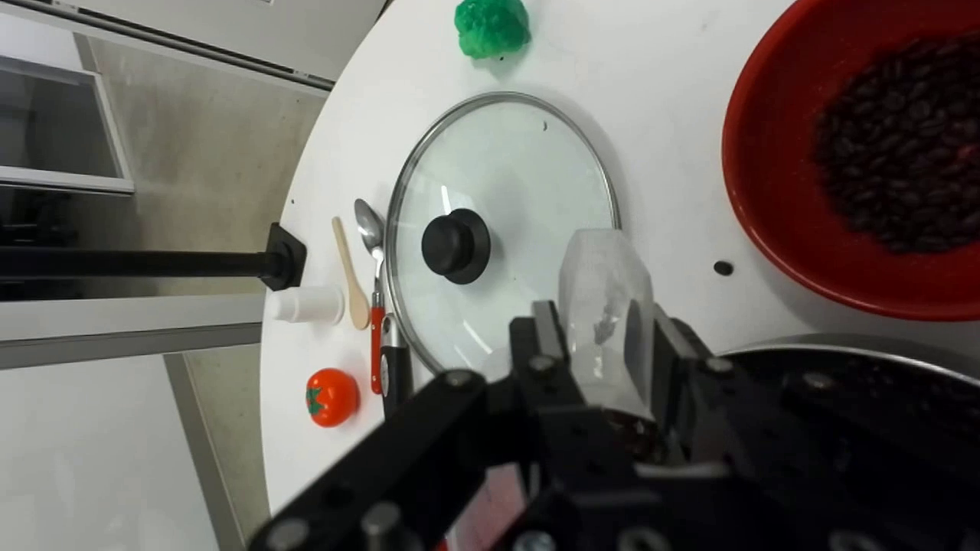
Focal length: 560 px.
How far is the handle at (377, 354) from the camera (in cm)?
56.6
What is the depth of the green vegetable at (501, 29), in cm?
44.0
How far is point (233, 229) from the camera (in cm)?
256.0
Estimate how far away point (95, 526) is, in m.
1.88
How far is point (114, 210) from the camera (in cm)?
382.4
